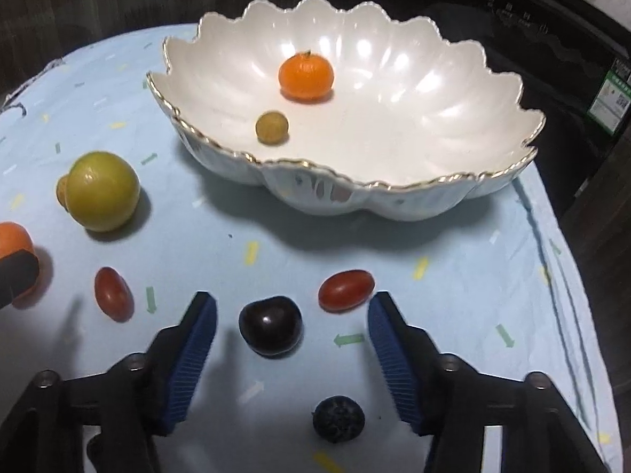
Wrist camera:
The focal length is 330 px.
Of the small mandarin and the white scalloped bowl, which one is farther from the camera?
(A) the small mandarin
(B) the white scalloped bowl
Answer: (A)
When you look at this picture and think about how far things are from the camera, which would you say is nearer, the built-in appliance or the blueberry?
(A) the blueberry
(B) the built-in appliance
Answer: (A)
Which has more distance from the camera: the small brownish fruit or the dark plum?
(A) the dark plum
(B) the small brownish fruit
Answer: (B)
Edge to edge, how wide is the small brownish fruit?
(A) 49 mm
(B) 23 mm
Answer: (B)
